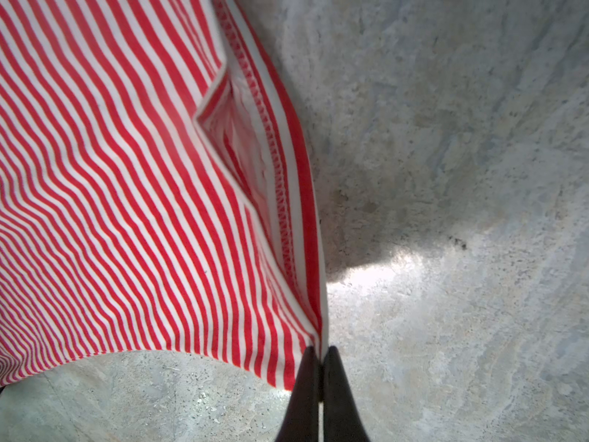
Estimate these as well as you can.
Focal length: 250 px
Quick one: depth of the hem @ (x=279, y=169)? About 11 cm.
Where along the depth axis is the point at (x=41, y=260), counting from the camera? I'd say 18 cm.
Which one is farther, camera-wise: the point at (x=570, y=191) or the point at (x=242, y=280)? the point at (x=242, y=280)
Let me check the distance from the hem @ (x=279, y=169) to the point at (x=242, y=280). 6 cm
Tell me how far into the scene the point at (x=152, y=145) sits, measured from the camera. 12 cm from the camera.
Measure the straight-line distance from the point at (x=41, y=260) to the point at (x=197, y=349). Approximately 12 cm.
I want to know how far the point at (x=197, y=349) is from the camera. 17 cm, roughly.
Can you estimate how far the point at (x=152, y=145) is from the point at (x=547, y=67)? Around 16 cm, point to point.
